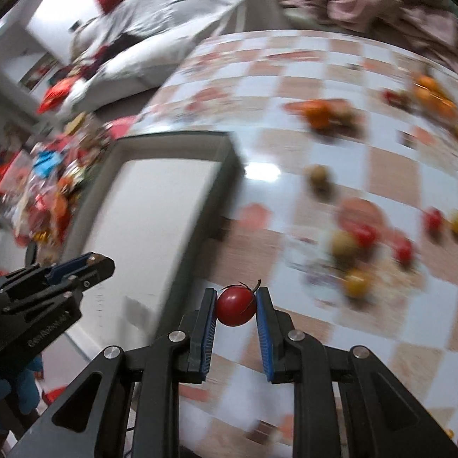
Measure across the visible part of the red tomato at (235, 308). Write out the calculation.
Physical size ~ 2.4 cm
Opposite edges: (233, 326), (239, 284)
Size in pixels = sqrt((239 - 233)**2 + (326 - 284)**2) = 42 px
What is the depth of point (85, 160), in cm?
60.8
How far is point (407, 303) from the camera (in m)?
0.14
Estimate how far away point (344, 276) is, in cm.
16.7
